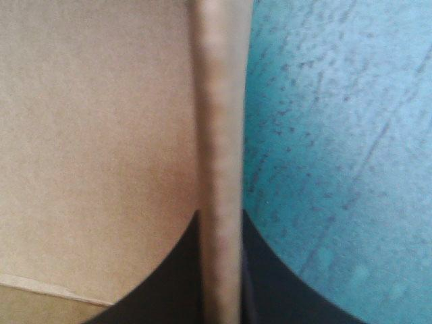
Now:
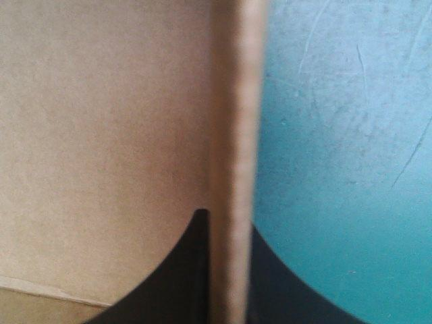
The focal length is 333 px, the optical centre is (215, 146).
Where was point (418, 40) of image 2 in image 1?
out of view
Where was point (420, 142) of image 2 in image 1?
out of view
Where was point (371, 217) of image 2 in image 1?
out of view
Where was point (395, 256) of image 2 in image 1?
out of view
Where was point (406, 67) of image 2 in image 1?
out of view
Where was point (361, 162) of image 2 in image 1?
out of view
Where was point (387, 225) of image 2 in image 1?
out of view
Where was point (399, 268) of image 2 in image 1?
out of view
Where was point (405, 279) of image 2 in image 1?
out of view
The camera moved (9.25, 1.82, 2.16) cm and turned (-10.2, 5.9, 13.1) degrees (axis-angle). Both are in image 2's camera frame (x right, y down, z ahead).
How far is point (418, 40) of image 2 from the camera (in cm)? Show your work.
Same point in image 1: out of view, so can't triangulate
Estimated depth ~ 15.6 cm
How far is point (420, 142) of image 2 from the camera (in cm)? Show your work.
Same point in image 1: out of view, so can't triangulate
Estimated depth ~ 16.8 cm
